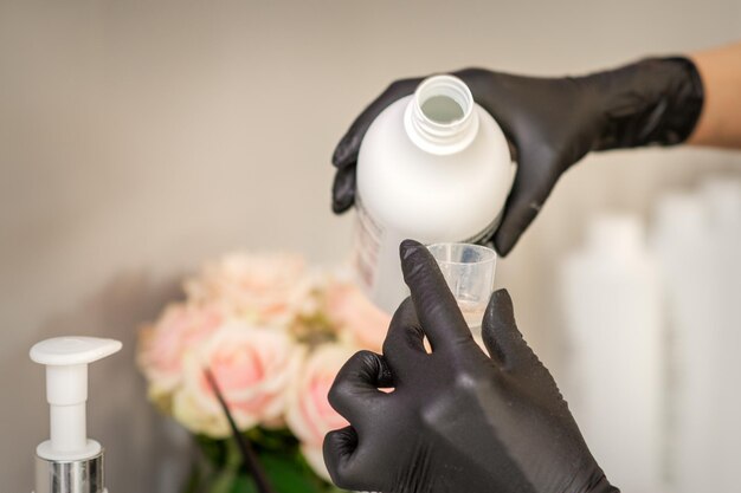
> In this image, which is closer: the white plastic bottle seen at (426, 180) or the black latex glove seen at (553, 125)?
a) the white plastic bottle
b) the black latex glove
a)
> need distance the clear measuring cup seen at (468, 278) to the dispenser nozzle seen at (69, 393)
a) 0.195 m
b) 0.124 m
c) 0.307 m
a)
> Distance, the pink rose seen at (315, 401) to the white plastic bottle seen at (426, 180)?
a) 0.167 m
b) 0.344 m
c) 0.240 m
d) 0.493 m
c)
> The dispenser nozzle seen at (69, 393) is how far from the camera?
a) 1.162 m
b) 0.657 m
b)
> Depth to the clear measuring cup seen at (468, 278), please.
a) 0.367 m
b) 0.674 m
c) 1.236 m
b)
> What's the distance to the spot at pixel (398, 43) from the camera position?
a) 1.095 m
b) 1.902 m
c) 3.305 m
a)
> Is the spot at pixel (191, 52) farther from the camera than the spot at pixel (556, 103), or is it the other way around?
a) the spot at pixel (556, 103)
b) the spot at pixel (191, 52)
b)
